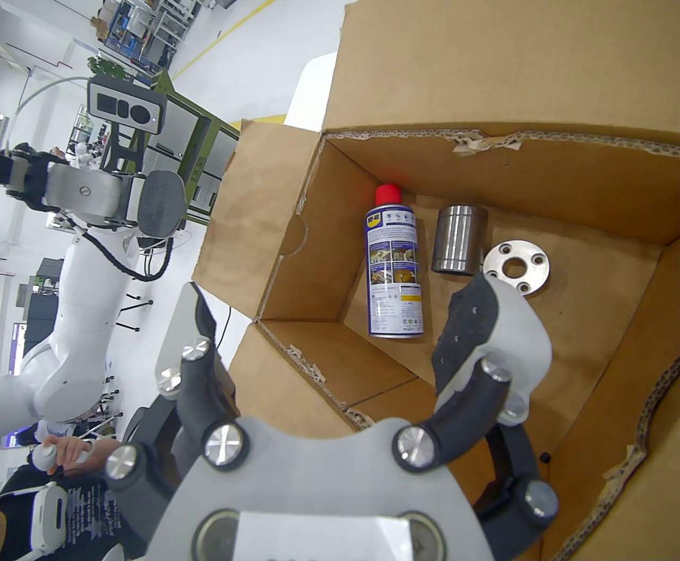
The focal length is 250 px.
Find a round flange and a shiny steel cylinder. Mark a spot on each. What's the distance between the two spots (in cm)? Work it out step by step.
Round flange: pixel (537, 263), depth ≈ 23.7 cm
Shiny steel cylinder: pixel (461, 224), depth ≈ 26.3 cm
Gap in the image plane ≈ 7.7 cm
Depth gap = 26.3 - 23.7 = 2.6 cm
Total distance = √(gap in the image plane² + depth gap²) = √(7.7² + 2.6²) = 8.1 cm
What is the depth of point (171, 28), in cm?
394.3
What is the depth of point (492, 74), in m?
0.147
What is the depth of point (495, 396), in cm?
6.4
